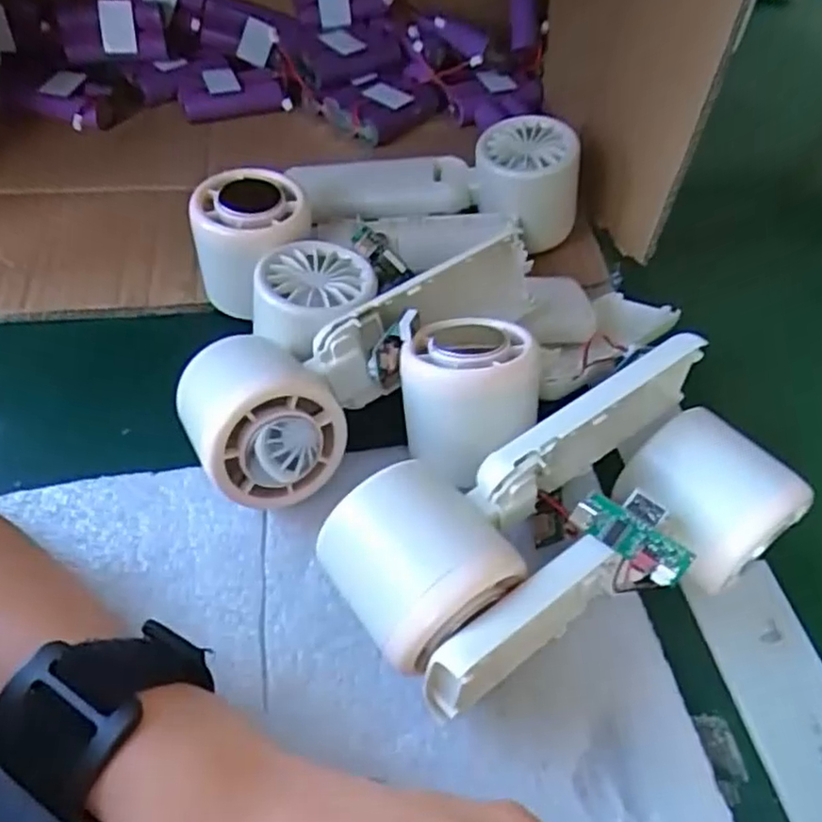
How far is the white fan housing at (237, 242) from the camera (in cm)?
35.6
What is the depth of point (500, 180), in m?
0.373
